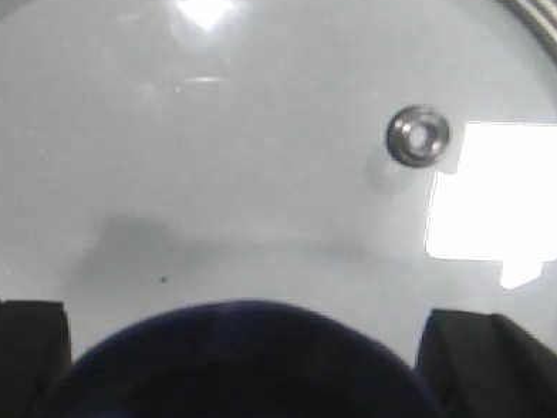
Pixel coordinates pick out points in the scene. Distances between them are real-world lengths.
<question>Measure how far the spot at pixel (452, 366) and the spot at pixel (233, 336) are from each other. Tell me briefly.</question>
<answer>Around 31 mm.</answer>
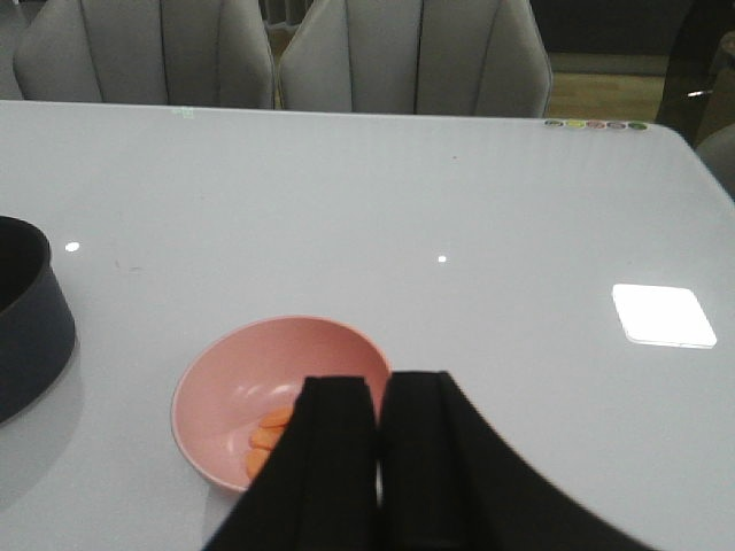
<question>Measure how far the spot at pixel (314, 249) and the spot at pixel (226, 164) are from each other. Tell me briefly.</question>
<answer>Around 220 mm.</answer>
